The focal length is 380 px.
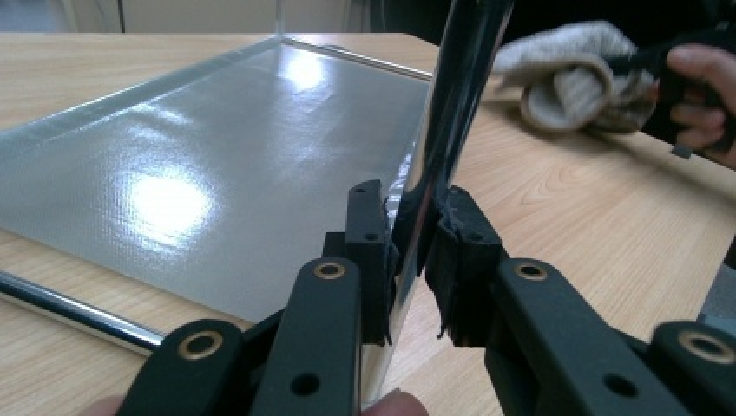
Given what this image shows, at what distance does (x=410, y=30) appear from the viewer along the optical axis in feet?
4.808

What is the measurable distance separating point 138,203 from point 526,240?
0.833ft

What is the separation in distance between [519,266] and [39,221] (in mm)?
240

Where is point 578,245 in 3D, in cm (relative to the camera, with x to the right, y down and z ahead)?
(15.3, 2.7, 27.2)

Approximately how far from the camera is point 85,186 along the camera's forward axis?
22.7 cm

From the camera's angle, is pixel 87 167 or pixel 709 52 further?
pixel 709 52

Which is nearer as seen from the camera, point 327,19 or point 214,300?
point 214,300

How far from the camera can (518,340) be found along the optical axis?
6.4 cm

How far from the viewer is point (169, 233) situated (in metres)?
0.210

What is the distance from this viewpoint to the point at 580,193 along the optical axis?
0.337m

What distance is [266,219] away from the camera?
0.234 metres

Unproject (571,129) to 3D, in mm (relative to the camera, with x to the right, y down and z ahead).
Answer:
(230, -89, 422)

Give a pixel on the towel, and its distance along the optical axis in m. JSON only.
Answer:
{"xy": [573, 78], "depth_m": 0.406}

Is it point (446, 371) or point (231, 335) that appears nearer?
point (231, 335)

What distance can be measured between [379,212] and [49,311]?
162 mm

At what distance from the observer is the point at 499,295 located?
0.073 metres

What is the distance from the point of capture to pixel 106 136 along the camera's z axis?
0.275 meters

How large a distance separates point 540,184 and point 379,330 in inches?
11.82
